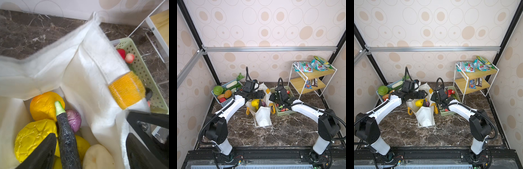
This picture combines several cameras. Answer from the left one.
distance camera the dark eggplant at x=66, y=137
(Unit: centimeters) Maybe 19.1 centimeters.
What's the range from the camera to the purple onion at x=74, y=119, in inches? The purple onion at x=74, y=119 sits about 8.7 inches away.
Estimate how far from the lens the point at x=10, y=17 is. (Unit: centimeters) Depth: 30.1 centimeters.
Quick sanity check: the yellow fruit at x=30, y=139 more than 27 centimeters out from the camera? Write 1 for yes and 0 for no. 0
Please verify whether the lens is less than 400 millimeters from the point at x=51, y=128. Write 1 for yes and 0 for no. 1
